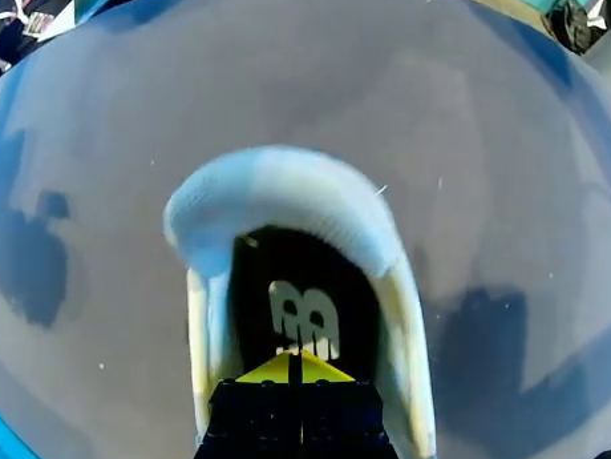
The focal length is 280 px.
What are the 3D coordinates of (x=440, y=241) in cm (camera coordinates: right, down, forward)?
(8.3, 0.7, 15.9)

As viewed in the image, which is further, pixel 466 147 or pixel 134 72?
pixel 134 72

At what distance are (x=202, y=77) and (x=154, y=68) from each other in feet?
0.188

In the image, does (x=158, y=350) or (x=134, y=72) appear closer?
(x=158, y=350)

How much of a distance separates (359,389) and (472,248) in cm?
12.5

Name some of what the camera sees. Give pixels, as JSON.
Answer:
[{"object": "insole", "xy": [274, 276]}, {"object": "shoe", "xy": [287, 185]}]

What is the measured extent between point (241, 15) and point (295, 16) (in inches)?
1.95

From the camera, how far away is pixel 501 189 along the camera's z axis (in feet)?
0.525

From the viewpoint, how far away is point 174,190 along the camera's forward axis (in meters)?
0.174

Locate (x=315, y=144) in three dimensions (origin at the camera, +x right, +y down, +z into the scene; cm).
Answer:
(0.6, -5.3, 17.1)

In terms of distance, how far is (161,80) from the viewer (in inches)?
7.39

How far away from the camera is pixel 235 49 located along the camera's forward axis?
0.186m

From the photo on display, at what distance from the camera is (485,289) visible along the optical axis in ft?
0.501

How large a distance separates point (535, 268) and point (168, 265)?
0.258 meters

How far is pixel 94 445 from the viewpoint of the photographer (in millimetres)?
151

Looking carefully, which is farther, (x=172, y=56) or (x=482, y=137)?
(x=172, y=56)

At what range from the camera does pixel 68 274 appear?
17.3cm

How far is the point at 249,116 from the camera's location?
0.580 feet
